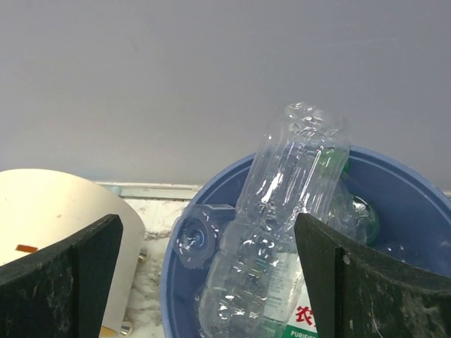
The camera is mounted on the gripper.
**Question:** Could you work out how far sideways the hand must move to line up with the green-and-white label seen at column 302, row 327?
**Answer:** 6.4 centimetres right

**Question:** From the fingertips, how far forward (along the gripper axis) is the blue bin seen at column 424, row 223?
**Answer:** 5.6 centimetres

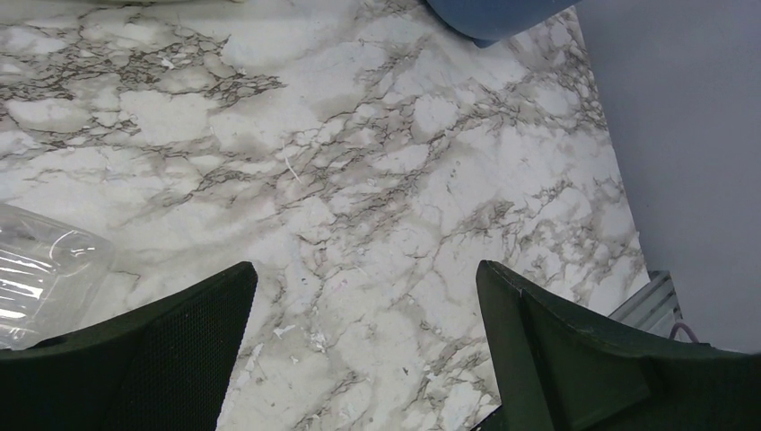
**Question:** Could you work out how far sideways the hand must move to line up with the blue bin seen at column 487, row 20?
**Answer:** 12.4 centimetres right

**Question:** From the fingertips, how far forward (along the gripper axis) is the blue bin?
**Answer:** 35.6 centimetres

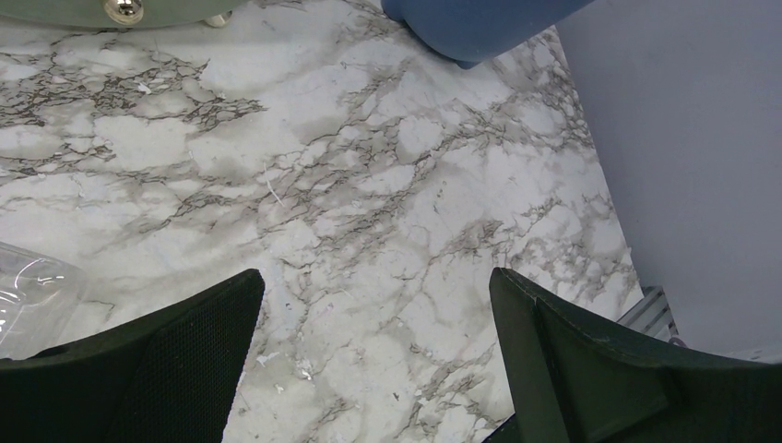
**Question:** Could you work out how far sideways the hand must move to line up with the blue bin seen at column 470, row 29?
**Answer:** 9.1 centimetres right

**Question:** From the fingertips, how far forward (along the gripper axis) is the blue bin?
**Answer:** 34.8 centimetres

